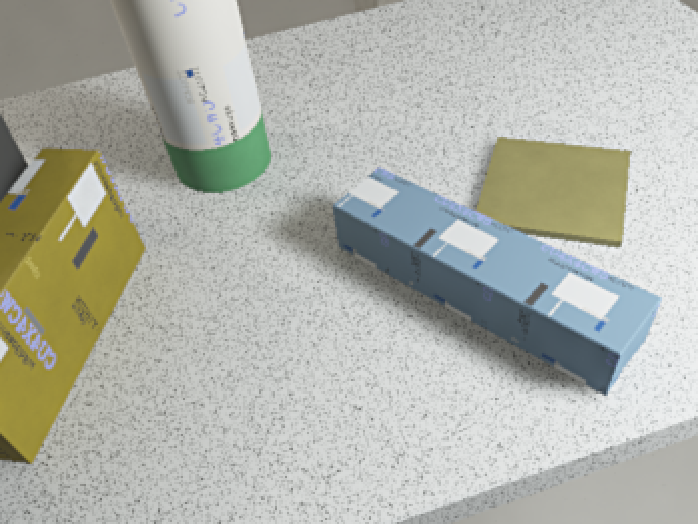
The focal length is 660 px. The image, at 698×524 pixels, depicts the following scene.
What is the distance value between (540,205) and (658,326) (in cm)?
11.5

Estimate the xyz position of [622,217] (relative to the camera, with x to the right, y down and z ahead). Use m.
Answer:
(0.181, -0.028, 0.436)

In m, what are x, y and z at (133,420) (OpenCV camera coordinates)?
(-0.122, 0.091, 0.372)

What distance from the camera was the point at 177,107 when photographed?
1.492 feet

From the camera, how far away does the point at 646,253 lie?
1.379 feet

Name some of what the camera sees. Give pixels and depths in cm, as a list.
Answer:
- box (498,278): 36.7 cm
- tile (558,189): 46.1 cm

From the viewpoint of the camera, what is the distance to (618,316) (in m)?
0.341

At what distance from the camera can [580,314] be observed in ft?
1.130

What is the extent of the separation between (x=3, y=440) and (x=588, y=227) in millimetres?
367

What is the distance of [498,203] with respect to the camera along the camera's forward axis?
0.458 m

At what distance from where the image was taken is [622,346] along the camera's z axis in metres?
0.328

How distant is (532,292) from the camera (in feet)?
1.174

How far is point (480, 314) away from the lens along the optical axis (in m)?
0.385

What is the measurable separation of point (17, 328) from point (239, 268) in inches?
5.79
